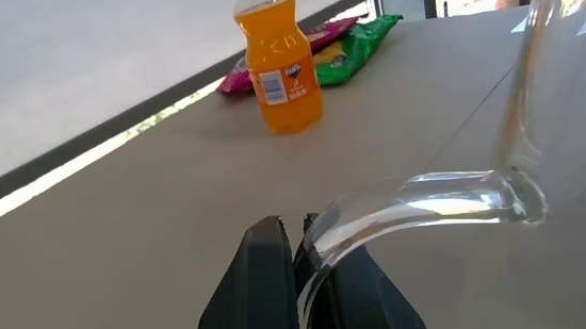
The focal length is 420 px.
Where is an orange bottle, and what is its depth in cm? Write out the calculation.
Position in the image: (280, 63)
Opposite edges: (246, 49), (303, 34)
Size in the image = √((303 − 246)² + (49 − 34)²) = 59 px
Physical size ≈ 5.4 cm
Distance from the camera = focal length × physical size / size in the image = 420 × 5.4 / 59 = 38.4 cm
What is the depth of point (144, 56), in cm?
72.8
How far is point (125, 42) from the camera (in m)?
0.701
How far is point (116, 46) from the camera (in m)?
0.694
